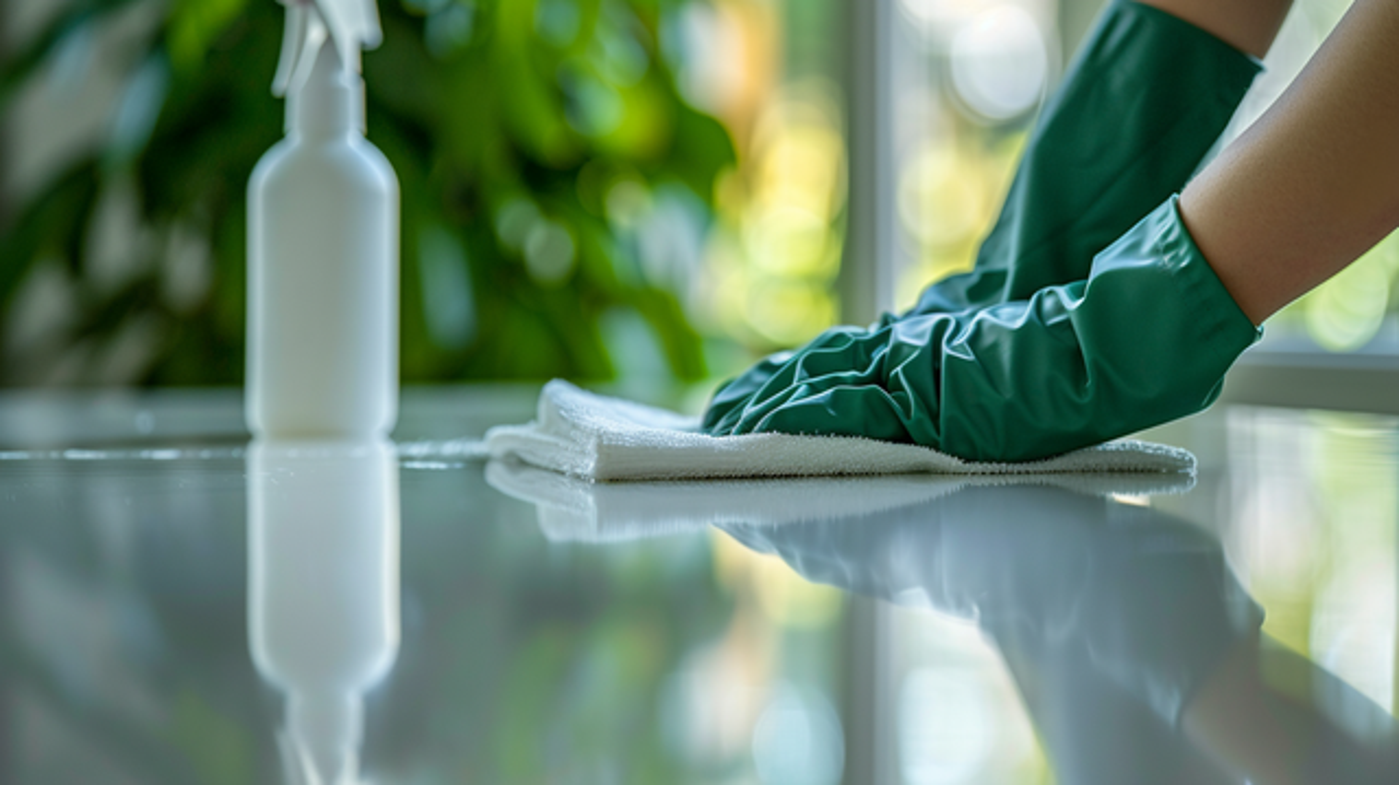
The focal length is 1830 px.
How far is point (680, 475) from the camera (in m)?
0.738
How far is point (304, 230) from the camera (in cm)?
85.5
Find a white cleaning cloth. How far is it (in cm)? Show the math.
Position in the image: (755, 453)
Opposite edges: (486, 434), (1194, 466)
Size in the image = √((1194 − 486)² + (466 − 434)²) = 709 px
True size ≈ 28.6 cm
Depth = focal length × true size / size in the image = 1830 × 28.6 / 709 = 73.8 cm
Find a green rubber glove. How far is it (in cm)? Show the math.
Position in the image: (1019, 364)
Opposite edges: (704, 425), (1242, 315)
Size in the image = √((1242 − 704)² + (425 − 315)²) = 549 px
True size ≈ 21.3 cm
Depth = focal length × true size / size in the image = 1830 × 21.3 / 549 = 71.0 cm
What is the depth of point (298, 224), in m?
0.855
